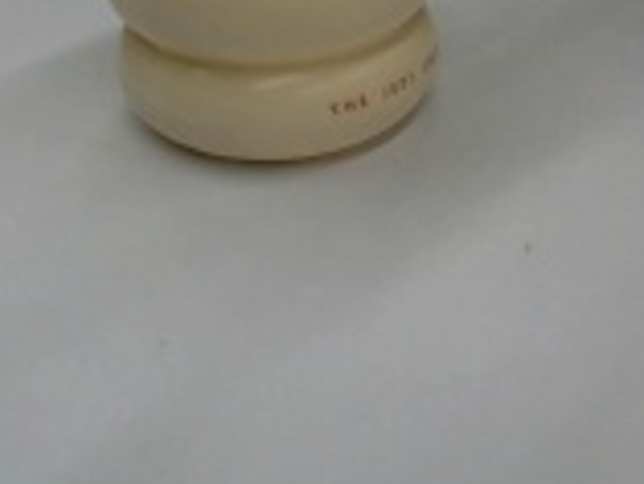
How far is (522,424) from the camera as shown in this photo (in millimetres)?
194

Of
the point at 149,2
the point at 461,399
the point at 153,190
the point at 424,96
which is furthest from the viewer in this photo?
the point at 424,96

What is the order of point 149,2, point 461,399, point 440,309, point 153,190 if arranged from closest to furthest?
point 461,399 → point 440,309 → point 149,2 → point 153,190

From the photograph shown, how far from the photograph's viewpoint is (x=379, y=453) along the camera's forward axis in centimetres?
18.8

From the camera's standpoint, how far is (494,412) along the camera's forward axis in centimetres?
19.7

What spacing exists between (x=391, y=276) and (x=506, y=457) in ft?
0.201

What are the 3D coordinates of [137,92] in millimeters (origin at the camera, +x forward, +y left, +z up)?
(271, 57, 46)

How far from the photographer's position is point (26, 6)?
377mm

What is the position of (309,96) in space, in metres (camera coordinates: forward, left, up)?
(0.252, 0.004, 0.041)

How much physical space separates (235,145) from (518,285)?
9.0cm

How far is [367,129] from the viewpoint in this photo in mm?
266

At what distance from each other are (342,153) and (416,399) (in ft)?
0.331

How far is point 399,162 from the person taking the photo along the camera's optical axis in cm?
27.4

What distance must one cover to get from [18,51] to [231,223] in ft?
0.483

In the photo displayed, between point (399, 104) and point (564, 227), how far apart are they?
6.1 cm

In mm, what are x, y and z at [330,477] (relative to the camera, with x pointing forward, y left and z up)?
(184, -1, -48)

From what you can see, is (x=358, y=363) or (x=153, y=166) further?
(x=153, y=166)

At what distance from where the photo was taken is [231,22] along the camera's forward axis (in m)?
0.237

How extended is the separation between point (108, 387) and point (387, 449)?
6.5 centimetres

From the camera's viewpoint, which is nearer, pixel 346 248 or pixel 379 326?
pixel 379 326

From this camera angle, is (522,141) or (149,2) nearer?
(149,2)

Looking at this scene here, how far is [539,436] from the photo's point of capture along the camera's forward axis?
19.2cm

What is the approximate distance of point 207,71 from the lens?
0.824 ft
